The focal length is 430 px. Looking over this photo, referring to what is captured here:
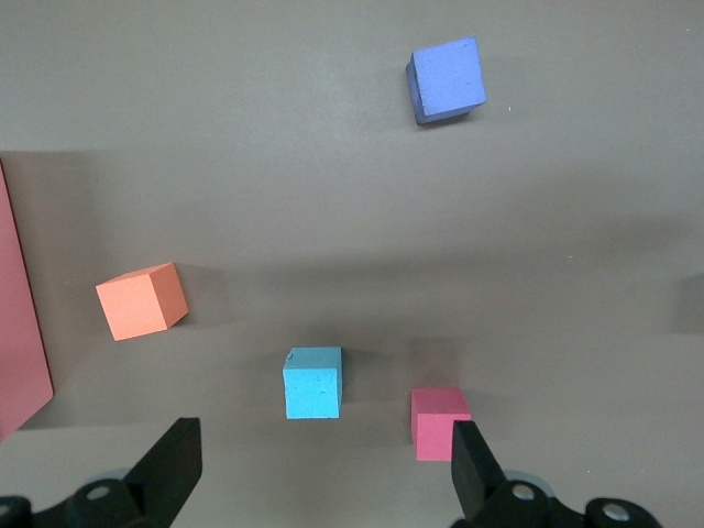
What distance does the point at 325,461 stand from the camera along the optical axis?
1.787ft

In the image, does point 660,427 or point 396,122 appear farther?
point 660,427

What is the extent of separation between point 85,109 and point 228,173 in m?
0.166

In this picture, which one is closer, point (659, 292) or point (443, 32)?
point (443, 32)

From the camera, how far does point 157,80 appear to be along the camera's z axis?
1.470 ft

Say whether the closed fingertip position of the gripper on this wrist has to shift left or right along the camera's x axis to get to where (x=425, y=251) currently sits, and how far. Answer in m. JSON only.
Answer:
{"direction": "right", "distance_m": 0.089}

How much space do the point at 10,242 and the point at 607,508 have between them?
23.03 inches

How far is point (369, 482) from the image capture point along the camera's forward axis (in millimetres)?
550

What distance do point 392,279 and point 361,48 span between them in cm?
24.9

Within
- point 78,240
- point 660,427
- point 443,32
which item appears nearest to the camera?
point 443,32

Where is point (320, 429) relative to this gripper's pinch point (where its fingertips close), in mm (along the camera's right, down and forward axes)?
(-34, 140, 371)

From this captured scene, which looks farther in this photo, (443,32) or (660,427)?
(660,427)

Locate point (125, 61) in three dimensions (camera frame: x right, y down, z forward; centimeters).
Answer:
(-24.1, -21.9, 44.4)

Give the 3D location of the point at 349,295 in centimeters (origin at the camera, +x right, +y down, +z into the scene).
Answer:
(-0.7, 3.1, 49.6)

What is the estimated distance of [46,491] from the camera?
560 mm

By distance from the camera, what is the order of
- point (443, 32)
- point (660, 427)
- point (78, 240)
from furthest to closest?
point (660, 427) → point (78, 240) → point (443, 32)

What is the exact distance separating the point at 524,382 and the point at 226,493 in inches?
16.13

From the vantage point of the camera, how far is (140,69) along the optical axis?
1.463ft

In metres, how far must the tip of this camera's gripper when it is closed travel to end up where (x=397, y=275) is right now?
0.336

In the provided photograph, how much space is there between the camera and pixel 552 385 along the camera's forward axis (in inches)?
20.38

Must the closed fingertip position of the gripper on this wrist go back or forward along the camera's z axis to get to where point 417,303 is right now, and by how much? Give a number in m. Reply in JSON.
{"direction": "forward", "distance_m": 0.333}

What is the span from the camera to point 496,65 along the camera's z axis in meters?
0.440

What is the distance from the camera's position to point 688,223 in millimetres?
473

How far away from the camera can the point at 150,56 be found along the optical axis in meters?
0.443

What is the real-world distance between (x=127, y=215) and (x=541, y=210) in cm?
46.6

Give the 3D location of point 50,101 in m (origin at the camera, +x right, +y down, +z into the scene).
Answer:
(-0.328, -0.180, 0.454)

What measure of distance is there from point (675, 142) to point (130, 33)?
58.9 cm
